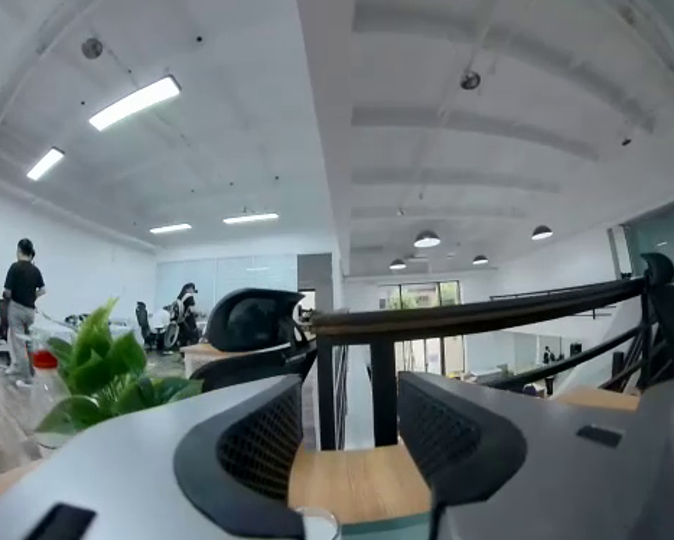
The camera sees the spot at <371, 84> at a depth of 230.8 centimetres.
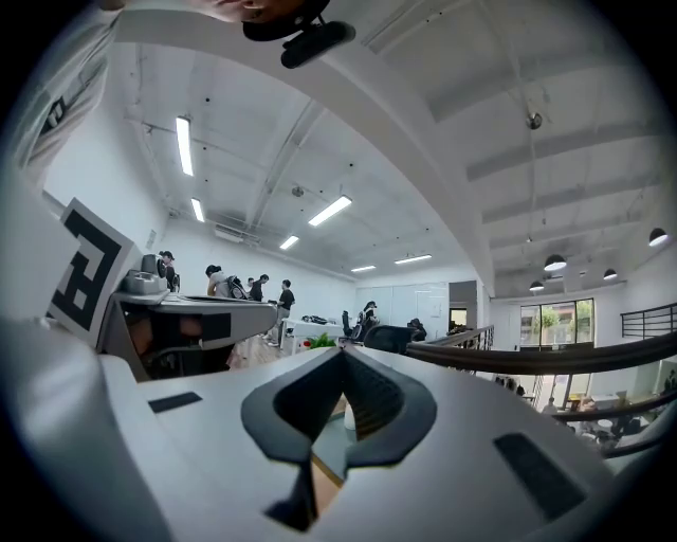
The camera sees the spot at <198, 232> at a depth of 411.4 centimetres.
